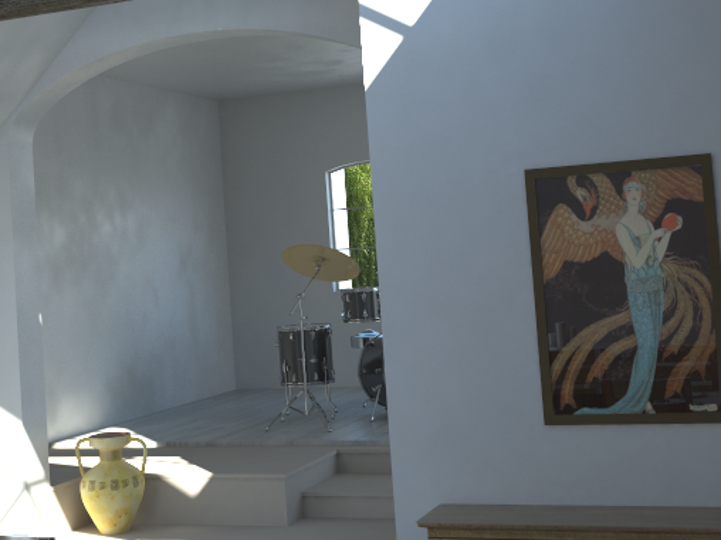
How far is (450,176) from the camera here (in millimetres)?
5331

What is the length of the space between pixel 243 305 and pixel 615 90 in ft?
26.3

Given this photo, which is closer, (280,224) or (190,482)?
(190,482)

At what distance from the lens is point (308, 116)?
40.8 feet

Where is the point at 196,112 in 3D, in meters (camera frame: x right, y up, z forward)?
(-1.62, 1.55, 12.27)

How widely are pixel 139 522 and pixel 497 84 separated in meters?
4.25

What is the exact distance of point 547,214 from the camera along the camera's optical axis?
17.1 feet

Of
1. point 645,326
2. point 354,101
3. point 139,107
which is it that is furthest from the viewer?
point 354,101

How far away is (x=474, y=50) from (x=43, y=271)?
17.5ft

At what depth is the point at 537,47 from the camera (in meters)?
5.19

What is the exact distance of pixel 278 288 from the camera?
1259 centimetres

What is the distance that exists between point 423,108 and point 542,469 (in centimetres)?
158

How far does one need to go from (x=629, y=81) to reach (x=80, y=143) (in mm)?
6170

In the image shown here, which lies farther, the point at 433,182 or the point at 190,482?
the point at 190,482

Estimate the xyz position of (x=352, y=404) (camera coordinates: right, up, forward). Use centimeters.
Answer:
(-7, -114, 1087)

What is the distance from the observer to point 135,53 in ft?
24.4

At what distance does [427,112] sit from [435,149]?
6.3 inches

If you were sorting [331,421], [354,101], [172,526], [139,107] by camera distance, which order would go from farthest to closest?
[354,101] → [139,107] → [331,421] → [172,526]

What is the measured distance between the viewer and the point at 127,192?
35.8 feet

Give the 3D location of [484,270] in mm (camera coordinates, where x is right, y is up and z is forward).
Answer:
(516, 3, 5299)

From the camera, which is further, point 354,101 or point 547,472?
point 354,101

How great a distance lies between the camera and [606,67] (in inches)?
201

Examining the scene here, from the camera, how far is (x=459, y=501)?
17.6 ft
